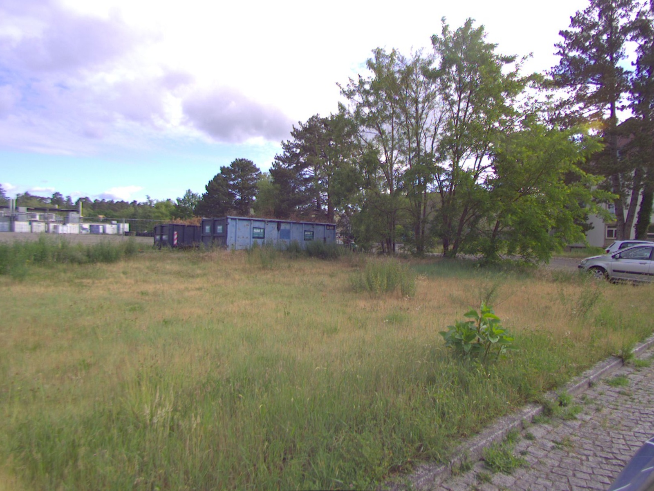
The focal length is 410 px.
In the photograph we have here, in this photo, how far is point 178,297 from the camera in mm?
8469

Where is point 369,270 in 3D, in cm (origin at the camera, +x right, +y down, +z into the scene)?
(103, 58, 986)

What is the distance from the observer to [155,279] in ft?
35.5

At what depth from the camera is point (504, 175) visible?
50.6 ft

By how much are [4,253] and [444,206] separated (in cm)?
1488

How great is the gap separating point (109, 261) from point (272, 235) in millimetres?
7583

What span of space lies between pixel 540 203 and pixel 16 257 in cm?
1694

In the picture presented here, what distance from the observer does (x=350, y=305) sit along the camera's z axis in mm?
8179

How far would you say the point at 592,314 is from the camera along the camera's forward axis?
24.1ft

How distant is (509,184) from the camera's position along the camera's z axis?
15122 millimetres

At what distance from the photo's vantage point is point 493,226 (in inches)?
696

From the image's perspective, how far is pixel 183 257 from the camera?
1434 cm

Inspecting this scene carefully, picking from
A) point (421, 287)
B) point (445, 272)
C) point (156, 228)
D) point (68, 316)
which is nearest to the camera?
point (68, 316)

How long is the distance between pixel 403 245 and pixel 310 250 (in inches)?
162

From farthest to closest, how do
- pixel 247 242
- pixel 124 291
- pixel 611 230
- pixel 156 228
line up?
pixel 611 230, pixel 156 228, pixel 247 242, pixel 124 291

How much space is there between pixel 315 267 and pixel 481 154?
23.6 feet

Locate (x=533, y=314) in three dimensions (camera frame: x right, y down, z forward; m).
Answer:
(3.97, 1.27, 7.77)

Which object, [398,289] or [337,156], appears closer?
[398,289]

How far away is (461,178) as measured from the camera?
1362cm

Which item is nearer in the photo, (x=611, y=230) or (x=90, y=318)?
(x=90, y=318)

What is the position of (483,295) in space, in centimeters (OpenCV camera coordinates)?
(343, 104, 883)

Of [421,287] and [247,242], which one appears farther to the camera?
[247,242]

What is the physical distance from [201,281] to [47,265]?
16.5ft
